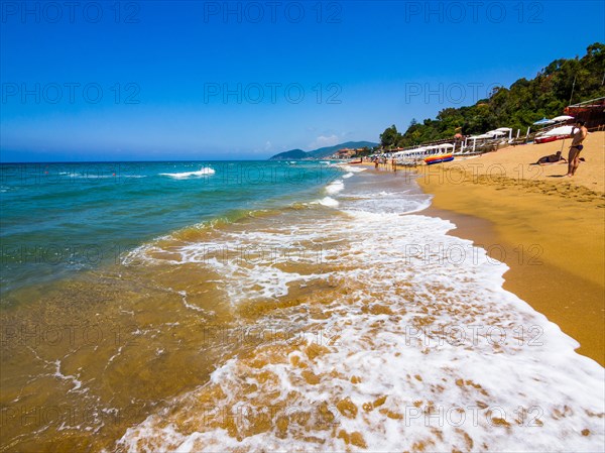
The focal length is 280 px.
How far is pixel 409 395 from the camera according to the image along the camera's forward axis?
2.96 metres

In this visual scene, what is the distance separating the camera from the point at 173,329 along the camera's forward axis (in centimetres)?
454

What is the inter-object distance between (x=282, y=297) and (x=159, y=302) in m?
2.37

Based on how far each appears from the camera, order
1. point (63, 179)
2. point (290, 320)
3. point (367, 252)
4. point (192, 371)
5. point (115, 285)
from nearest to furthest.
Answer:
point (192, 371)
point (290, 320)
point (115, 285)
point (367, 252)
point (63, 179)

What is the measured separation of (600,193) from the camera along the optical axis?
989 cm

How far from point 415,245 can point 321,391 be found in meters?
5.72

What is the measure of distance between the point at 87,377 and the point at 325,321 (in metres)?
3.28

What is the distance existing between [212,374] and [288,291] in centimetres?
238

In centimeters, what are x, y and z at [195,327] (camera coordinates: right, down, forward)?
(-174, 163, 455)

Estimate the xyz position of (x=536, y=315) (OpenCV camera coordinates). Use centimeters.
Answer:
(342, 130, 411)

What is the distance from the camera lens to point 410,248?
24.9 feet

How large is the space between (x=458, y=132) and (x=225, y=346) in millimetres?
81463

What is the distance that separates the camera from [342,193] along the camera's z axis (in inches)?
878

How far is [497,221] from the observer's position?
9.25 m

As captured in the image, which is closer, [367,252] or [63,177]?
[367,252]

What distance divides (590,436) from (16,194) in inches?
1305

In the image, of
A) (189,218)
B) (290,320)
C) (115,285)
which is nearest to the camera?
(290,320)

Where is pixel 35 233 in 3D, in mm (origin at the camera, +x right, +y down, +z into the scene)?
(-10103, 267, 10672)

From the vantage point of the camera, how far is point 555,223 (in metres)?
7.70

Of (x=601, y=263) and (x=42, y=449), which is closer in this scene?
(x=42, y=449)

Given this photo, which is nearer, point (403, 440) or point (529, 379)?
point (403, 440)

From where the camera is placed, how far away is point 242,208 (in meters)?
15.9

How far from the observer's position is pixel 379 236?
9047 millimetres
